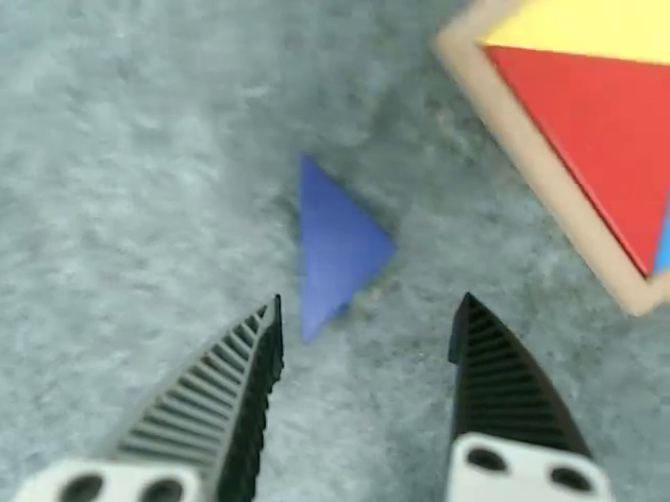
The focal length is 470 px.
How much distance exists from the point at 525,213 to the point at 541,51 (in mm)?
53

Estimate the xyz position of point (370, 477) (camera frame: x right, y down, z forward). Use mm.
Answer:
(15, 91, 193)

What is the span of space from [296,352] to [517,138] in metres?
0.109

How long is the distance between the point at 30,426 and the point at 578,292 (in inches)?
8.75

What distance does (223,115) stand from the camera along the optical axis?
0.165 metres

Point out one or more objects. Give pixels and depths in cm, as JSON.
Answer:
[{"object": "large red triangle", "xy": [598, 136], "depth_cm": 15.2}, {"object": "square wooden tray", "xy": [522, 136], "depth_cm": 15.4}]

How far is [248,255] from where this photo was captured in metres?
0.175

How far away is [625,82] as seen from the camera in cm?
14.8

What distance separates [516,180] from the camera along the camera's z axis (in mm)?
166

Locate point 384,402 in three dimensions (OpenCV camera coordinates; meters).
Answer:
(0.020, 0.058, 0.185)

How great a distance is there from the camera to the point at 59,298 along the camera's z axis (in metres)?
0.182

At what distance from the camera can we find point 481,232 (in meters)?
0.170

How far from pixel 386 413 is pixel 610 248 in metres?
0.101

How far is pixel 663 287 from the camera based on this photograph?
16.3 cm

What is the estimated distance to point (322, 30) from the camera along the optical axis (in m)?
0.159
